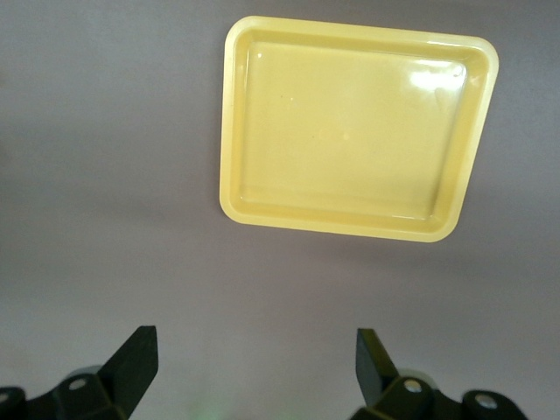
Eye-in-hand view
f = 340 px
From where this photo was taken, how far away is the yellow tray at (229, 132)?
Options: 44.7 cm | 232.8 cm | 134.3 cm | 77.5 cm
44.7 cm

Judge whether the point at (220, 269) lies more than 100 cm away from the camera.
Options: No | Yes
No

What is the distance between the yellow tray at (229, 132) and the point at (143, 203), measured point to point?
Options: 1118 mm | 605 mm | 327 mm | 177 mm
177 mm

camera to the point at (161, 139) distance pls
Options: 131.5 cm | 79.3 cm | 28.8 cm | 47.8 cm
47.8 cm

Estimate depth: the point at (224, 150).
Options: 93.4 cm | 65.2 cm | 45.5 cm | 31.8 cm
45.5 cm

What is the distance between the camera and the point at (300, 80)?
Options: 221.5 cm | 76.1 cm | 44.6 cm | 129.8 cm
44.6 cm

